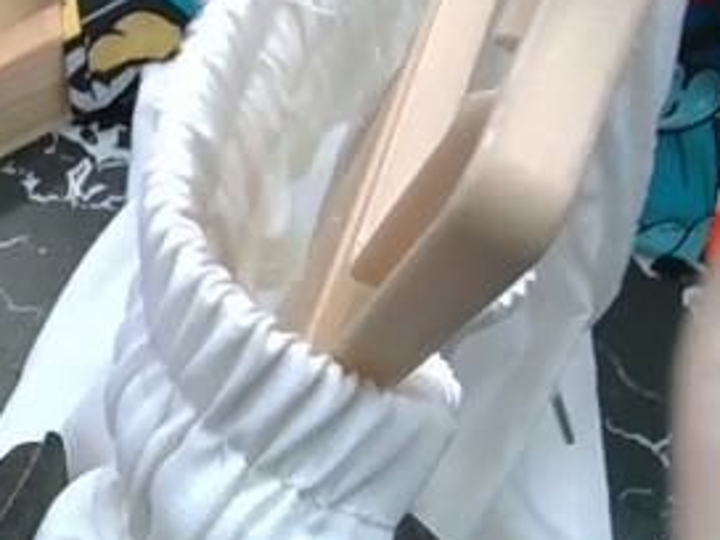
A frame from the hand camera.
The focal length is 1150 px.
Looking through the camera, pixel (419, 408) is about 4.1 in away.
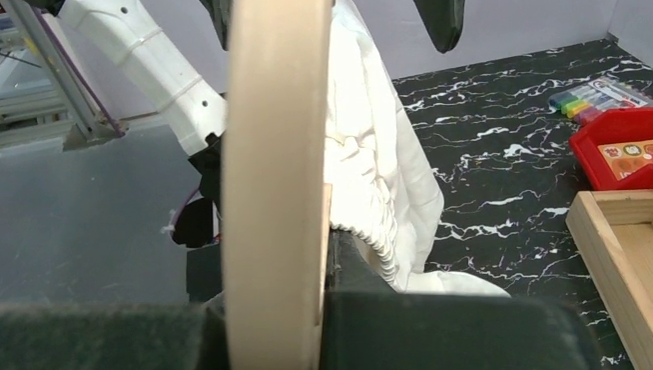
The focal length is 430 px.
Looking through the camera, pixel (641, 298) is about 15.7 in away.
